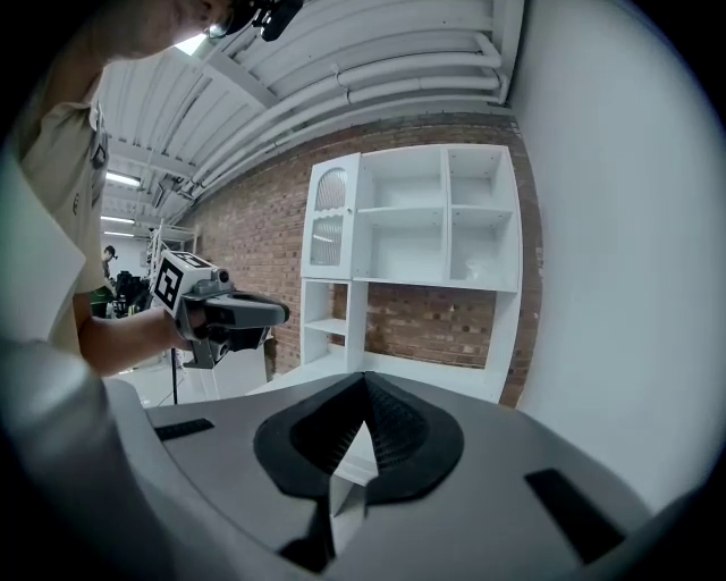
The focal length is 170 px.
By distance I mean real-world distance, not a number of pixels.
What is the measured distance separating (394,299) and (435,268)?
1.011 feet

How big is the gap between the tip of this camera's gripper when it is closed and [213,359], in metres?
0.218

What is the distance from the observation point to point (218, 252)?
186.3cm

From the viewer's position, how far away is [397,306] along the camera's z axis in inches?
40.77

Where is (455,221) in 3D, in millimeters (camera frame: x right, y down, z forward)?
(453, -329, 750)

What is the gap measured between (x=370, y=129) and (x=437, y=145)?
806mm

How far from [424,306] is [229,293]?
0.952 meters

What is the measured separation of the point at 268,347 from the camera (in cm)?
148.4

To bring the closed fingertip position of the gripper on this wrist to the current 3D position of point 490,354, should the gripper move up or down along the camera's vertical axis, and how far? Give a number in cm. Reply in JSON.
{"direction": "down", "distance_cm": 28.9}

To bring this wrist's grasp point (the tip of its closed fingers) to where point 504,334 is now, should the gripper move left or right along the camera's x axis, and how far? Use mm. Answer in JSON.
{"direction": "right", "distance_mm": 636}

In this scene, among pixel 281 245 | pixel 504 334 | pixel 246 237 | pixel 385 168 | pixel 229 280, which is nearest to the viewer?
pixel 229 280

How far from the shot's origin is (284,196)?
1.390m

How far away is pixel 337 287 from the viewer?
117.7 centimetres

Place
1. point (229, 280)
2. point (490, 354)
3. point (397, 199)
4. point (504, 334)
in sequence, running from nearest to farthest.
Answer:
point (229, 280), point (504, 334), point (490, 354), point (397, 199)

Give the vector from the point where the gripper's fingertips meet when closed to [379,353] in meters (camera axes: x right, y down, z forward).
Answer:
(0.115, 0.371, 0.975)

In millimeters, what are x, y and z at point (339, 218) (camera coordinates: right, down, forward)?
(-115, -349, 808)

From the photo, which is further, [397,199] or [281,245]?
[281,245]

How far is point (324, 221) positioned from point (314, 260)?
0.682 ft

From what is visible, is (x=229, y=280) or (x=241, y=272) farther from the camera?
(x=241, y=272)

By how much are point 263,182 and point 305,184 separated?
2.182 feet

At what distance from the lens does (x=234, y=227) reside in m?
1.709

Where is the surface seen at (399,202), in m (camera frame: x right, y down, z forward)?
(0.218, -0.510, 0.938)

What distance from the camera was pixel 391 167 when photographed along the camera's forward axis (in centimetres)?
83.1

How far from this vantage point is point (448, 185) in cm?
62.4

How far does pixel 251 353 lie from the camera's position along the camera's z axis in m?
1.215

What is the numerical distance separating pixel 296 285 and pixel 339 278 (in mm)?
685

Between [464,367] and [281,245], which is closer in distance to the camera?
[464,367]
